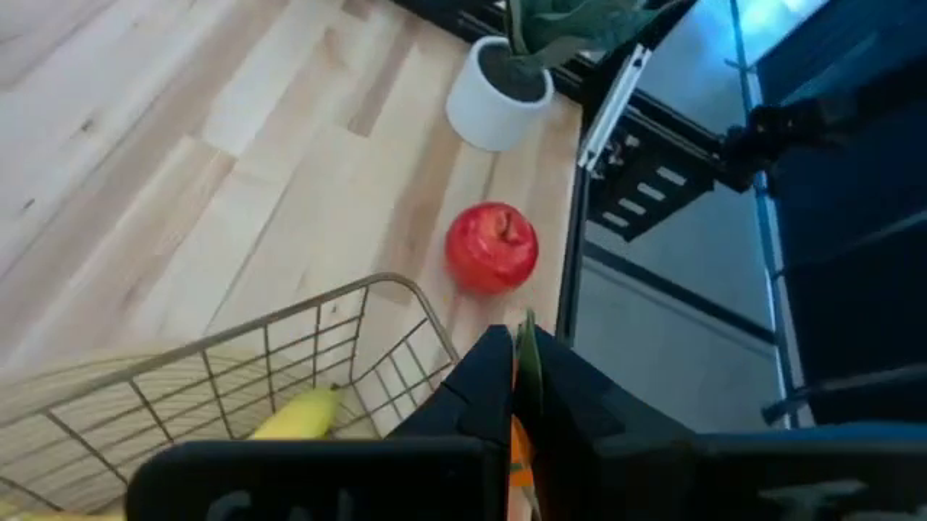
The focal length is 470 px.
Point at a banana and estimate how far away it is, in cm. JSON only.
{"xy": [300, 421], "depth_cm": 29.5}
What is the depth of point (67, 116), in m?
0.35
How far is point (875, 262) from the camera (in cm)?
172.3
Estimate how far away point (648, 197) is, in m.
0.72
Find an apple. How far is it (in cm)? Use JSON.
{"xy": [490, 239], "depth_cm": 38.2}
